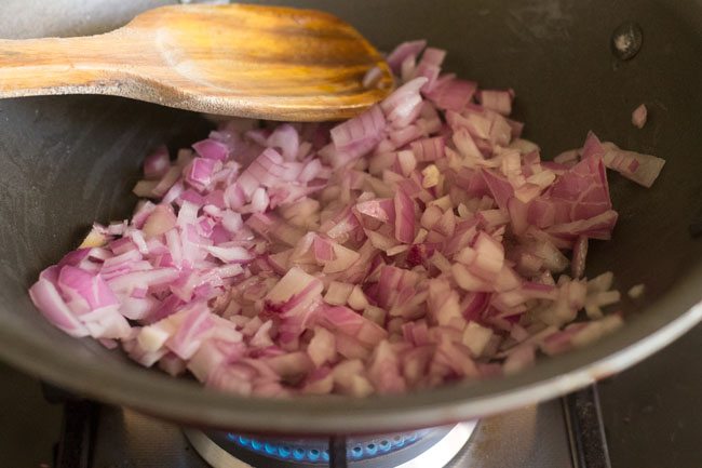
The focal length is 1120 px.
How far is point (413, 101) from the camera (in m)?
0.48
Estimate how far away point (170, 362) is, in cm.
39.5
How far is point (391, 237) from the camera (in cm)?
43.7
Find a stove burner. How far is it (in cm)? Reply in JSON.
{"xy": [322, 446], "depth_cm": 39.7}
